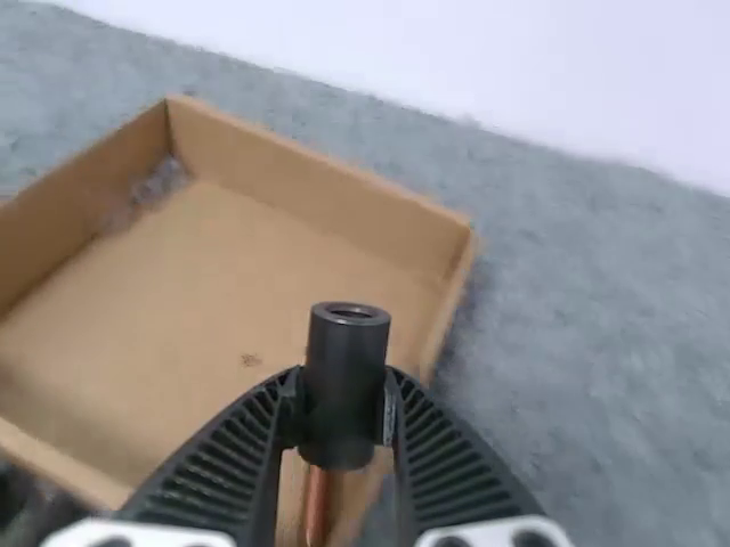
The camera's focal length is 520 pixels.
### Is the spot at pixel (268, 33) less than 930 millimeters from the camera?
Yes

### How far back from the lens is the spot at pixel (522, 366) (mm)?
Depth: 248 millimeters.

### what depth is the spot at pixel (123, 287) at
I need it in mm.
I'd estimate 247 millimeters.

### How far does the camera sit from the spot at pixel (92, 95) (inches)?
Estimated at 14.1 inches.

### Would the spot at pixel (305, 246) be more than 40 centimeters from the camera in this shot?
No

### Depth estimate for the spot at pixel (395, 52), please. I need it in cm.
38.3 centimeters from the camera.

